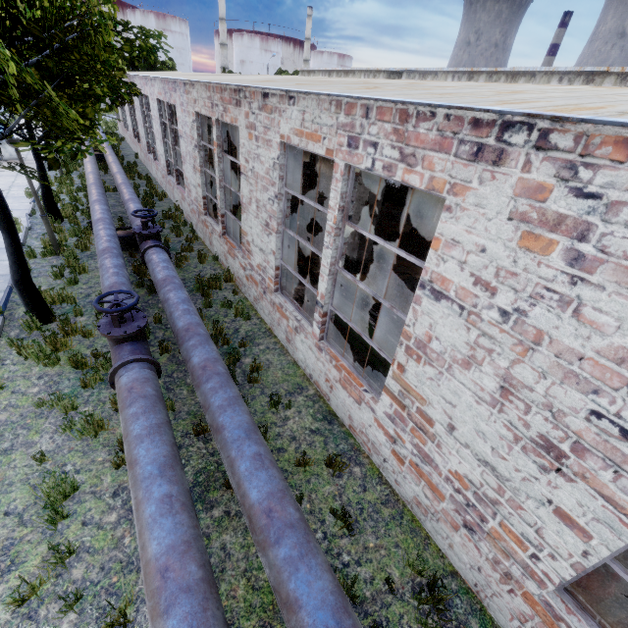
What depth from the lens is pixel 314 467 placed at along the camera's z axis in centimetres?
513

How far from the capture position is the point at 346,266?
32.0ft

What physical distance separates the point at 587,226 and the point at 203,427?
5.50 m

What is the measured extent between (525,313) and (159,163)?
743 inches

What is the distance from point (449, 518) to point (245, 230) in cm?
713

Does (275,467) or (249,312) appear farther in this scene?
(249,312)

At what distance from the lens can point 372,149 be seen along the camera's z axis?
150 inches

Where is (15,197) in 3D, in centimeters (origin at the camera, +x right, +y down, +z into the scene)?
(-1315, -512, 1382)

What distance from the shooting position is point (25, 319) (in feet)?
24.1

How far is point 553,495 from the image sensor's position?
9.42ft

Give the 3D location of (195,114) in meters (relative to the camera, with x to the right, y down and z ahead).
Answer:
(-3.58, -6.05, 9.51)

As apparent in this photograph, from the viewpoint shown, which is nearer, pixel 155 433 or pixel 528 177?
pixel 528 177

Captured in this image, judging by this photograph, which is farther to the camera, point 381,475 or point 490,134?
point 381,475

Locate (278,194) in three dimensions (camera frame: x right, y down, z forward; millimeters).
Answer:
(-700, -2332, 6141)

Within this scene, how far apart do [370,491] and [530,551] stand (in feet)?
7.19

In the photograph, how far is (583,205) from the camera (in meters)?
2.24

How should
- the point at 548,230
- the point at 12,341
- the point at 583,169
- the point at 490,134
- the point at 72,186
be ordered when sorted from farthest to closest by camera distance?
the point at 72,186
the point at 12,341
the point at 490,134
the point at 548,230
the point at 583,169

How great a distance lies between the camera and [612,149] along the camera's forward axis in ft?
6.73

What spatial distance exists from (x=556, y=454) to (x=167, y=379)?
6.21 metres

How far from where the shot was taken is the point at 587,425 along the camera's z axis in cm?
252

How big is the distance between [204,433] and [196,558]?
2558mm

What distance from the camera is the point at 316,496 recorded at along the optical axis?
15.6 feet

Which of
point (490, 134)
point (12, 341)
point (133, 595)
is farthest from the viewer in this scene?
point (12, 341)
